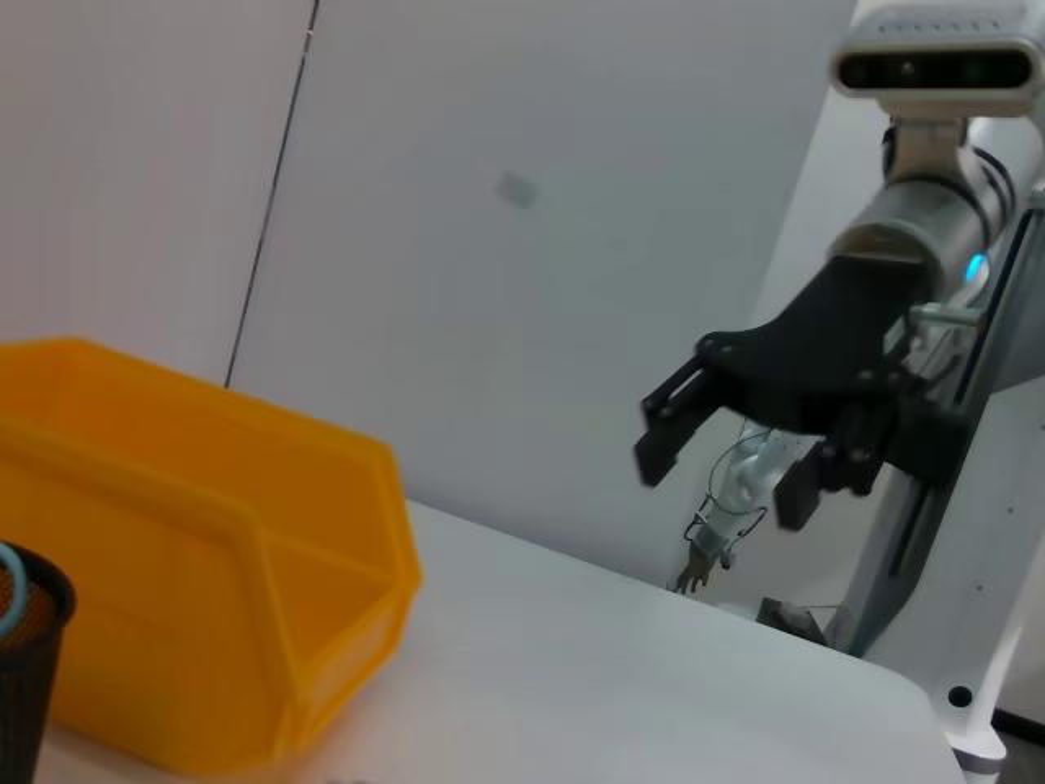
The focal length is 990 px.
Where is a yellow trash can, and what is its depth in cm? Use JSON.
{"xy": [226, 531], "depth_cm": 36.0}
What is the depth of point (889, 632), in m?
1.952
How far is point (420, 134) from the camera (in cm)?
80.4
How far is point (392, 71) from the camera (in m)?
0.801
